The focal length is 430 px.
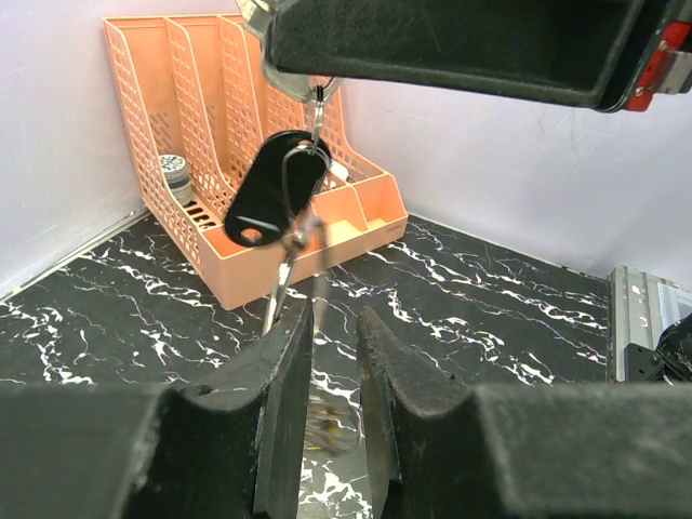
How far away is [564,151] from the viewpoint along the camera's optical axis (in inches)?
25.34

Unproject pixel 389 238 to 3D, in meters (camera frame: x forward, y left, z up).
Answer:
(0.690, -0.084, 0.039)

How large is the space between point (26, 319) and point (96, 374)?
0.132 meters

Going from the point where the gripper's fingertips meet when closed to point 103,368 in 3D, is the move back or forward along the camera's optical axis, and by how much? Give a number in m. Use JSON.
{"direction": "forward", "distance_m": 0.315}

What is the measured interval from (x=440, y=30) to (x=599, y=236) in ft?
2.365

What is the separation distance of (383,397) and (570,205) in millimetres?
722

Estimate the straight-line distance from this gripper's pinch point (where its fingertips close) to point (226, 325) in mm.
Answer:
408

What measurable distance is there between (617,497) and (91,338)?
0.561 meters

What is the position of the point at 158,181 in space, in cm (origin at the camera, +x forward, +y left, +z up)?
(61.3, 26.1, 11.8)

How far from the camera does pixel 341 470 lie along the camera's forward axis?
40.5 cm

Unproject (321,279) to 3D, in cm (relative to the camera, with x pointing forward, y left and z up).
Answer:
(60.4, 2.3, -2.4)

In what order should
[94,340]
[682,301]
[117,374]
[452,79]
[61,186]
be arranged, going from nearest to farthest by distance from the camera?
[452,79], [117,374], [94,340], [61,186], [682,301]

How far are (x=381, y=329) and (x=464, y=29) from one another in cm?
7.6

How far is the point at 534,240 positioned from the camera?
29.13 inches

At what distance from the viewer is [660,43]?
97 mm

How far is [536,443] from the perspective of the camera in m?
0.031

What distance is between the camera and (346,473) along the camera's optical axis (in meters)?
0.404

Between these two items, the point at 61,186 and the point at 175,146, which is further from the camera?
the point at 175,146

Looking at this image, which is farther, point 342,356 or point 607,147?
point 607,147

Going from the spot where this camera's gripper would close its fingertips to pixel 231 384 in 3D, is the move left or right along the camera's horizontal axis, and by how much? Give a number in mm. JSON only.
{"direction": "left", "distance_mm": 18}

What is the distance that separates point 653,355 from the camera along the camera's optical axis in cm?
54.2

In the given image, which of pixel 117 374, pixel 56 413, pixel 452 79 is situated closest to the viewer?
pixel 56 413

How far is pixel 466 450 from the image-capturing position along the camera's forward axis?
0.112ft

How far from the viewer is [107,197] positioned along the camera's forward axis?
0.653 metres

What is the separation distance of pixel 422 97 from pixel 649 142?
33.4 cm

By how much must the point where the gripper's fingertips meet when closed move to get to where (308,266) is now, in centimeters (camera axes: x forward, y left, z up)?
(45.2, 4.0, 1.3)

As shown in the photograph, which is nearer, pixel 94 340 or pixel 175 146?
pixel 94 340
